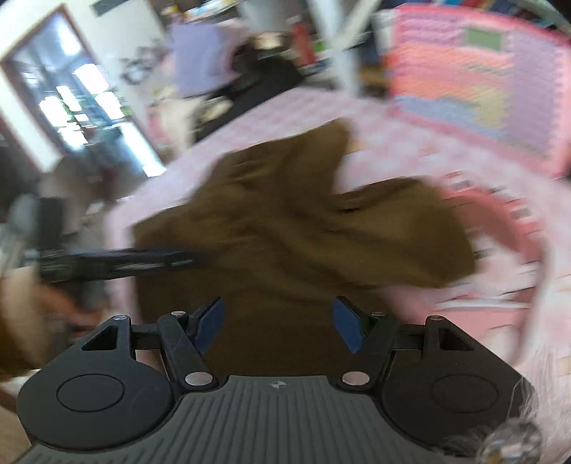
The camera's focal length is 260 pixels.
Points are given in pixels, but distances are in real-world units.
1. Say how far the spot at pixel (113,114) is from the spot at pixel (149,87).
around 57.7 cm
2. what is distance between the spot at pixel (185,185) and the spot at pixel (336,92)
around 39.9 cm
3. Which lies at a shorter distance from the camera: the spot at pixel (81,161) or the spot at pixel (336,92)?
the spot at pixel (336,92)
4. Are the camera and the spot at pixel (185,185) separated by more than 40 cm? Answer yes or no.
yes
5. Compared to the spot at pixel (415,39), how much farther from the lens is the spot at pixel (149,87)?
around 174.3 cm
